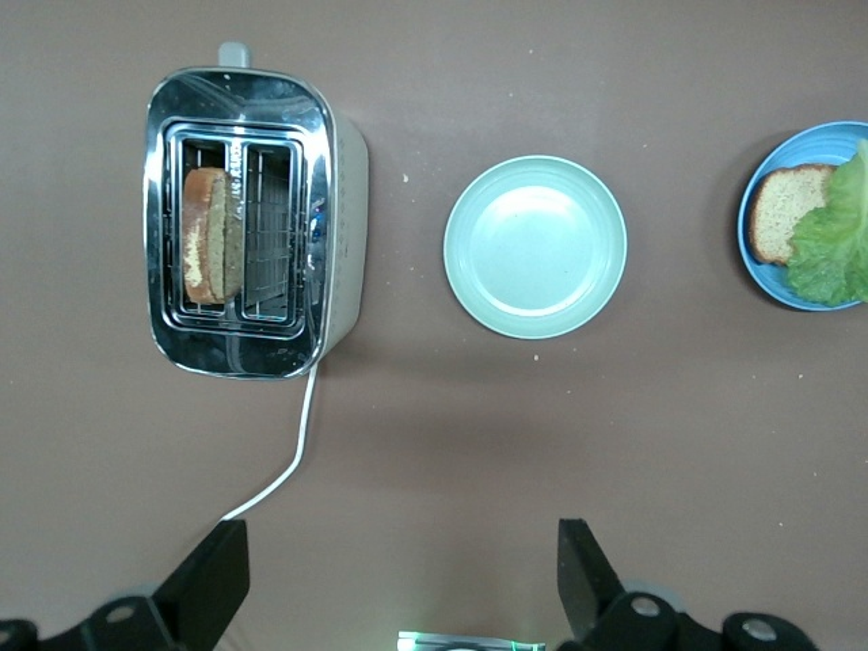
### the plate located at x=535, y=243, width
(in inches)
7.8 in

